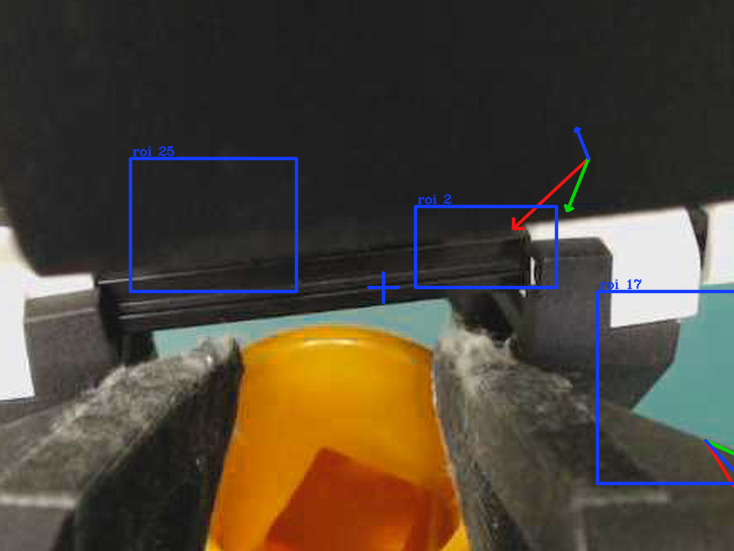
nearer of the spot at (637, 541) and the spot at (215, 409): the spot at (637, 541)
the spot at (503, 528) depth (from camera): 13 centimetres
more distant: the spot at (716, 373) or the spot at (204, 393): the spot at (716, 373)
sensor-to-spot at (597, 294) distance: 17 centimetres
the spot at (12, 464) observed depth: 10 centimetres
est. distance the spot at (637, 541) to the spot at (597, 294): 8 centimetres
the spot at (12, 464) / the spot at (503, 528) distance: 6 centimetres
